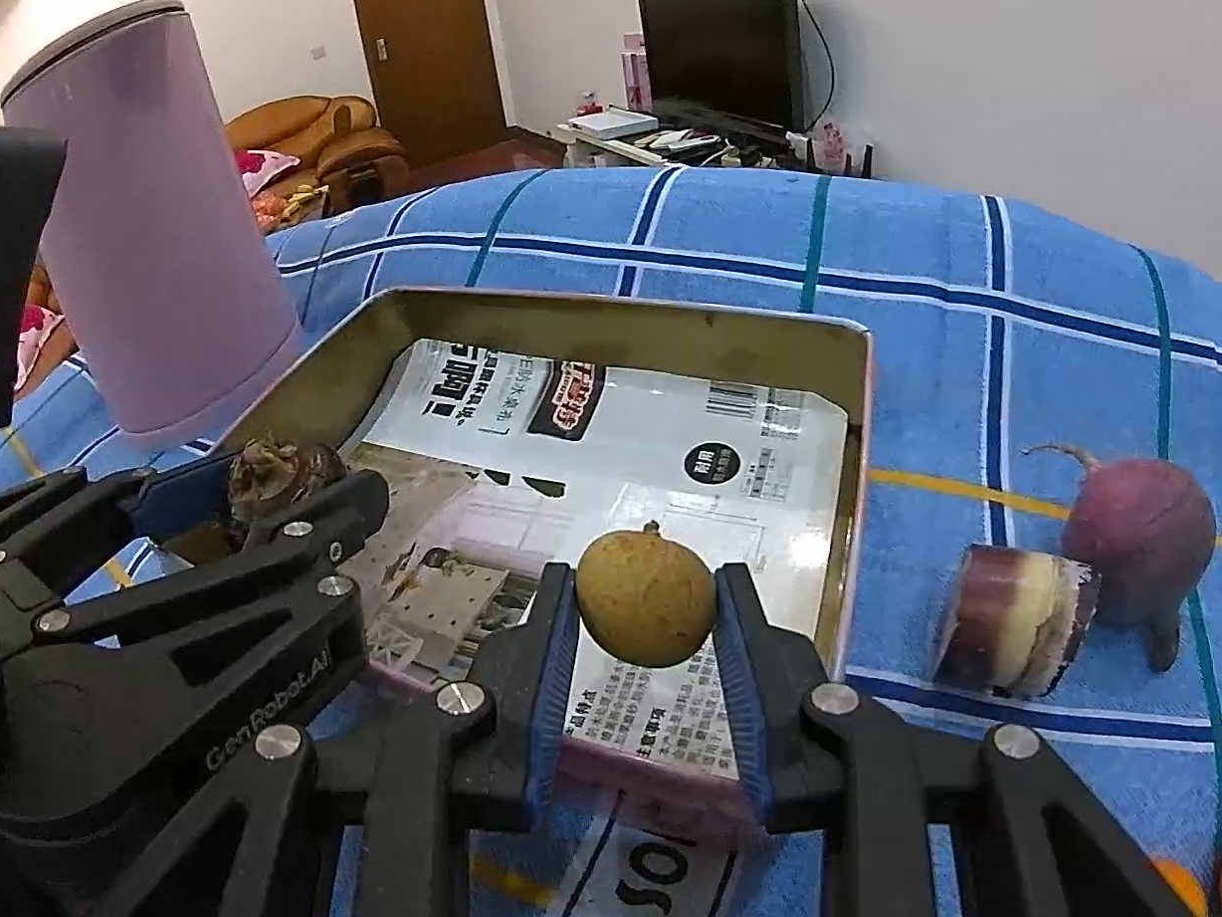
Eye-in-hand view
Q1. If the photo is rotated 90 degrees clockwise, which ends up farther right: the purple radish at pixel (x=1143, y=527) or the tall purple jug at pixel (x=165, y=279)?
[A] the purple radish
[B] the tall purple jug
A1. B

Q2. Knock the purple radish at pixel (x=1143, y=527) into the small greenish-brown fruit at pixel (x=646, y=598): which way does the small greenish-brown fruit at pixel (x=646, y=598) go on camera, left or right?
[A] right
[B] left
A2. B

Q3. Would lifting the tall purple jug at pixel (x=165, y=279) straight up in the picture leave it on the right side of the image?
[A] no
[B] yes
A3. A

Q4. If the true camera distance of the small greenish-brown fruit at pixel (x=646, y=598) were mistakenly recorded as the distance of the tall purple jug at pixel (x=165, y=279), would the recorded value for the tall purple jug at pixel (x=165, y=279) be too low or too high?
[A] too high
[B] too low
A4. B

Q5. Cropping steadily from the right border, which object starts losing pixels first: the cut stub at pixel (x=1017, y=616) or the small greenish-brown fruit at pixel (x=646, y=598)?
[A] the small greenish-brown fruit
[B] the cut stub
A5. B

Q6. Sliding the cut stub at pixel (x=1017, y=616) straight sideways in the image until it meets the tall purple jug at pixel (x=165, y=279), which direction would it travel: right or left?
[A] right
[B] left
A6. B

